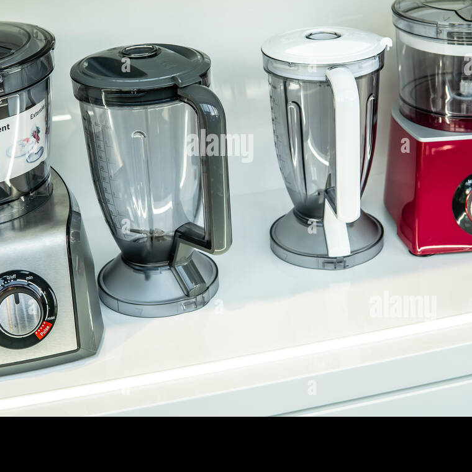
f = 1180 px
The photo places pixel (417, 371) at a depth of 1.18m.
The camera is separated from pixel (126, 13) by 1.38m.
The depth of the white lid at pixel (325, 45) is 1.25m.
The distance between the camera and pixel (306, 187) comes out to 1.33m.
